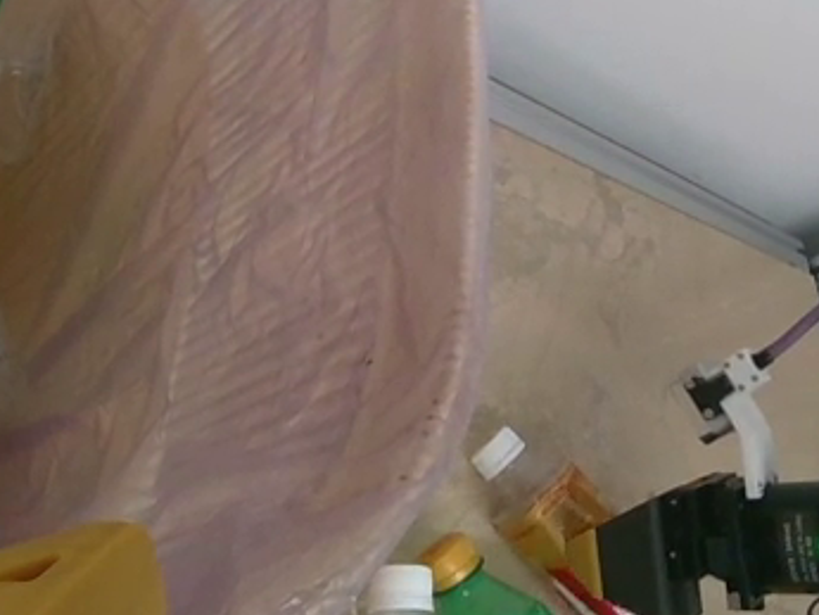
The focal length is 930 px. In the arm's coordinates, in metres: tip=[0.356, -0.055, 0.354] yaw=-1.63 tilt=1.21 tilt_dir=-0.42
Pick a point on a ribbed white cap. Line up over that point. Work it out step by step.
Ribbed white cap: at (506, 445)
Spot straight below the gripper: (302, 608)
Error right in the picture ≈ 0.284 m
Error up in the picture ≈ 0.171 m
Picture right, in the arm's axes = (cos(yaw), sin(yaw)) = (cos(-1.63), sin(-1.63)) = (-0.059, -0.998)
Picture up, in the arm's axes = (-sin(yaw), cos(yaw)) = (0.998, -0.059)
Move = error right × picture right + error up × picture up = 0.284 × (-0.059, -0.998) + 0.171 × (0.998, -0.059) = (0.154, -0.294) m
New position = tip + move = (0.356, -0.055) + (0.154, -0.294) = (0.510, -0.349) m
Length of the move = √(0.154² + (-0.294)²) = 0.332 m
Lined up before the move (within 0.02 m)? 0.332 ≥ 0.02, so no
